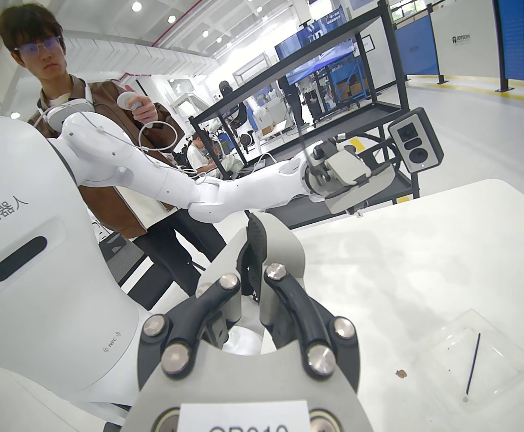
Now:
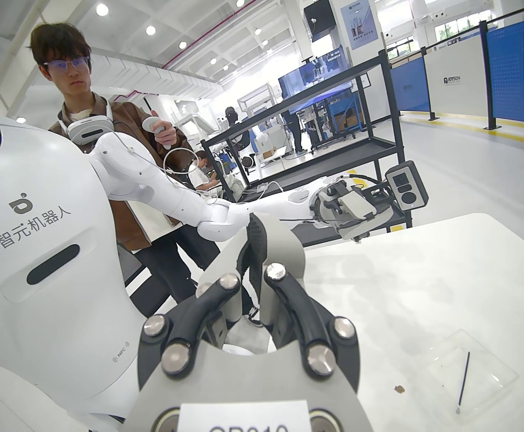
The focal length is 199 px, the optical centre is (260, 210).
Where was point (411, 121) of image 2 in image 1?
[418, 86]
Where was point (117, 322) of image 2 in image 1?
[105, 313]
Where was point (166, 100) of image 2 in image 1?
[159, 81]
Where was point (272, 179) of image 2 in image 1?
[269, 154]
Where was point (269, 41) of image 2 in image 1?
[264, 7]
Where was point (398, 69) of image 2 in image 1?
[404, 29]
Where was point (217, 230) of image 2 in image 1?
[208, 211]
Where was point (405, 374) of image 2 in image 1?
[409, 357]
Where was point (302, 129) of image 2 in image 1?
[303, 101]
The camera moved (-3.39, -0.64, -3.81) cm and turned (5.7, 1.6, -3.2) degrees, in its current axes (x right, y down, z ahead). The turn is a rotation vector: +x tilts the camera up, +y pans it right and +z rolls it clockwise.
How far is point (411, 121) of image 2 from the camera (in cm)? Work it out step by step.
In image 1: (418, 86)
Lens distortion: too large to triangulate
Depth ≈ 291.8 cm
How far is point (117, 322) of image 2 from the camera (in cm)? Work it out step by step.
In image 1: (105, 313)
Lens distortion: too large to triangulate
Depth ≈ 34.7 cm
